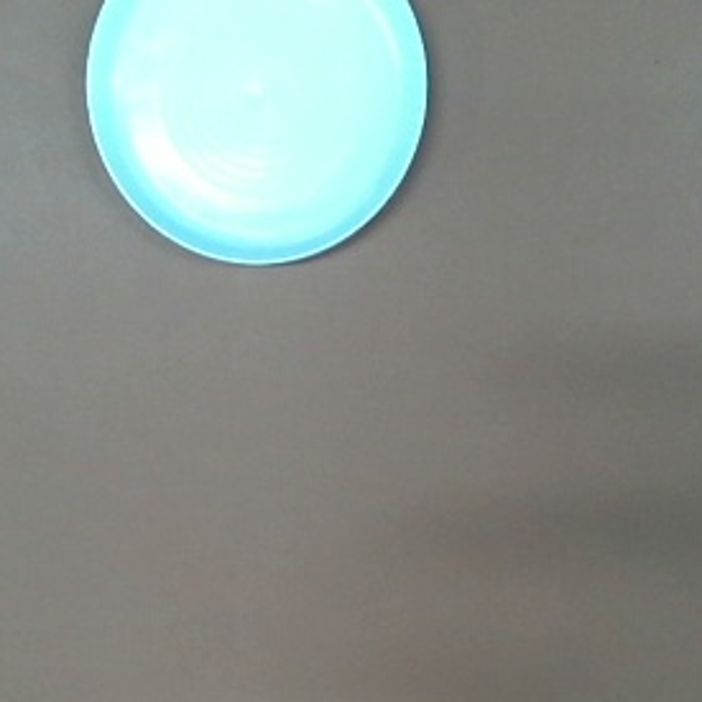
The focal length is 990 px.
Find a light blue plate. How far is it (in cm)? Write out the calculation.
Location: (259, 54)
Edges: (88, 84), (425, 84)
Span in the image = 425 - 88 = 337 px
True span ≈ 18.4 cm
Distance from the camera = focal length * true span / span in the image = 990 * 18.4 / 337 = 54.1 cm
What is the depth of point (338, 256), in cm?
56.9
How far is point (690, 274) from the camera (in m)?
0.56
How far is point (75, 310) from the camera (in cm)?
58.1
